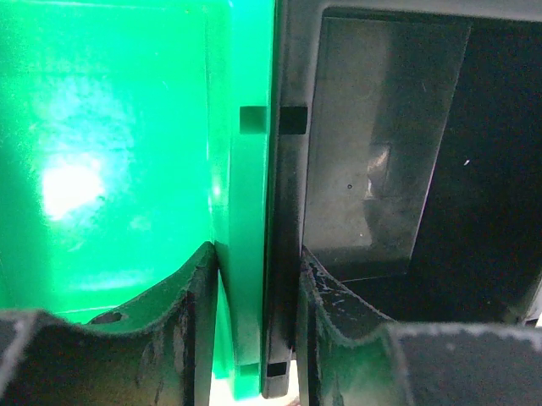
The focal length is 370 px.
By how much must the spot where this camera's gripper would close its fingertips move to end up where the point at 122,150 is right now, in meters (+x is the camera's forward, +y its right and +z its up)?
(0.008, -0.059, 0.041)

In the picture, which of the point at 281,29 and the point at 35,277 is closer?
the point at 281,29

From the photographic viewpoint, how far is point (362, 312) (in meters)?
0.076

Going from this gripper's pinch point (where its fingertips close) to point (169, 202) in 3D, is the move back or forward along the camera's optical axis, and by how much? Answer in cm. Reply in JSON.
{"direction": "forward", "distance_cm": 2.4}

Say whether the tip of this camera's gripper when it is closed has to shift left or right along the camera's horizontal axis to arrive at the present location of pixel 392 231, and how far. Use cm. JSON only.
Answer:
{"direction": "right", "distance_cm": 7.4}

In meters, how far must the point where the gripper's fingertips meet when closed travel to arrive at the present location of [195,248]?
0.053

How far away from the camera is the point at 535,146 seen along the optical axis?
0.441ft

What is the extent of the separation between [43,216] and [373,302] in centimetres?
16.9

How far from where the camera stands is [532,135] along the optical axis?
0.135m

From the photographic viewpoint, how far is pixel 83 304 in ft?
0.624

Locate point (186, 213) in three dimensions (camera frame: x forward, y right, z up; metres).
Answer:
(0.178, -0.041, -0.005)

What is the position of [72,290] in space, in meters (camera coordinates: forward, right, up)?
(0.184, -0.100, -0.044)

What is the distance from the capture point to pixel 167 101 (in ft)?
0.496

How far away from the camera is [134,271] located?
18.8 cm

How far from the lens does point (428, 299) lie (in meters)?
0.199

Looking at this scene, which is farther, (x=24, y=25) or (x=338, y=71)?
(x=338, y=71)

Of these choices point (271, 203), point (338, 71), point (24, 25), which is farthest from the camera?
point (338, 71)

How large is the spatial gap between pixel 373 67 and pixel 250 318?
0.392 feet

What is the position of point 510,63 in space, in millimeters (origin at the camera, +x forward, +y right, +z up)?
(141, 94, 55)

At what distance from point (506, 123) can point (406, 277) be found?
4.11 inches

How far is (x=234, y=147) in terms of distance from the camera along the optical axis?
0.287 feet

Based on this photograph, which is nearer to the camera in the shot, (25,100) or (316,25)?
(316,25)

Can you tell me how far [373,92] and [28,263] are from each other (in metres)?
0.179

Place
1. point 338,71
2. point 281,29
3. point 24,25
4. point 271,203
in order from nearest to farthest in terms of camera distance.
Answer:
1. point 281,29
2. point 271,203
3. point 24,25
4. point 338,71

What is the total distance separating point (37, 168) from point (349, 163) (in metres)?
0.140

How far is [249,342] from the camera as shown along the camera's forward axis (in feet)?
0.385
